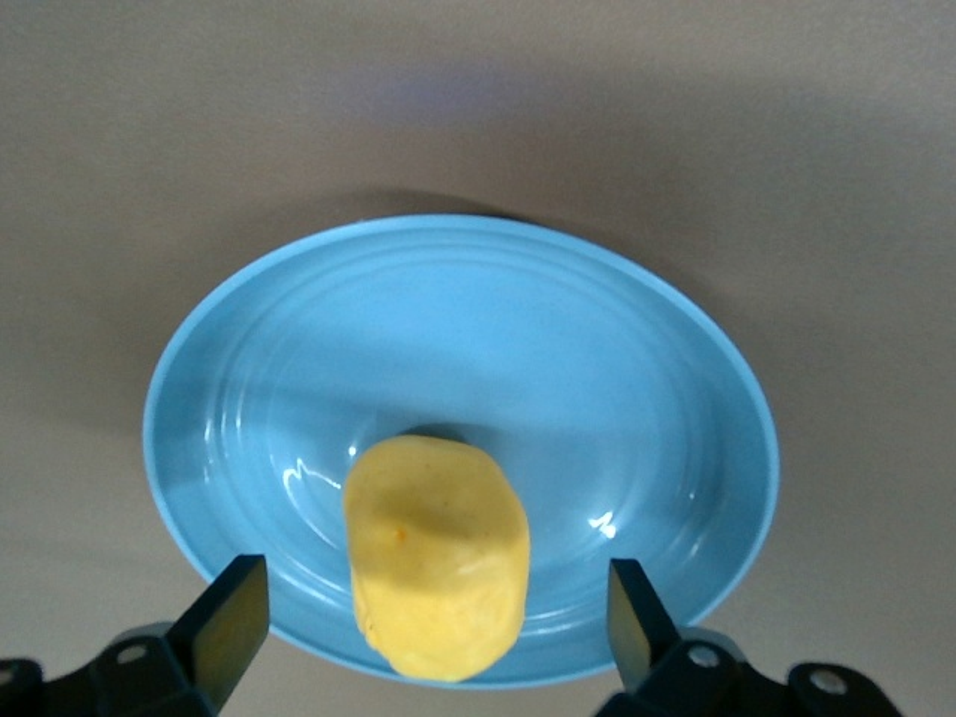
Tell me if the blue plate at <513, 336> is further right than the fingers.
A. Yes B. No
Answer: A
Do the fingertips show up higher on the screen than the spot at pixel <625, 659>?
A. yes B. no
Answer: A
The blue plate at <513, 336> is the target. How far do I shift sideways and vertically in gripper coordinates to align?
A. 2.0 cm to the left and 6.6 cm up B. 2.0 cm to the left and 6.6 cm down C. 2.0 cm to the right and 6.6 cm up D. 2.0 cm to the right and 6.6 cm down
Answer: C
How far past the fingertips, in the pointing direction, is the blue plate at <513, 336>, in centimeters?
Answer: 1.4 cm
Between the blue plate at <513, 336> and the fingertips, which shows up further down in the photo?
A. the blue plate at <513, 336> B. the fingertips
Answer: B
